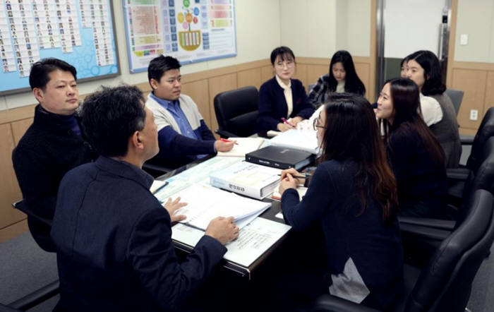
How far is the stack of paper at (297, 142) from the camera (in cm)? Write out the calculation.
Edges: (269, 140), (319, 150)
Actual size across the line of sight ~ 29.5 cm
Apparent size = sqrt((319 - 269)**2 + (150 - 140)**2) = 51 px
Focal length ~ 420 px
Distance from the camera = focal length * actual size / apparent size = 420 * 29.5 / 51 = 242.9 cm
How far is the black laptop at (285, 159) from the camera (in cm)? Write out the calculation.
Edges: (248, 153), (312, 163)
Actual size across the line of sight ~ 33.7 cm
Apparent size = sqrt((312 - 248)**2 + (163 - 153)**2) = 65 px
Distance from the camera = focal length * actual size / apparent size = 420 * 33.7 / 65 = 217.8 cm
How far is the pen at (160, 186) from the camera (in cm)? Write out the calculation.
Edges: (151, 193), (166, 181)
Actual size across the line of sight ~ 8.6 cm
Apparent size = sqrt((166 - 151)**2 + (193 - 181)**2) = 19 px
Distance from the camera = focal length * actual size / apparent size = 420 * 8.6 / 19 = 190.1 cm
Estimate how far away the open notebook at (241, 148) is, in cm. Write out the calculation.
Edges: (217, 155), (265, 139)
Actual size across the line of sight ~ 30.0 cm
Apparent size = sqrt((265 - 217)**2 + (155 - 139)**2) = 51 px
Distance from the camera = focal length * actual size / apparent size = 420 * 30.0 / 51 = 247.1 cm
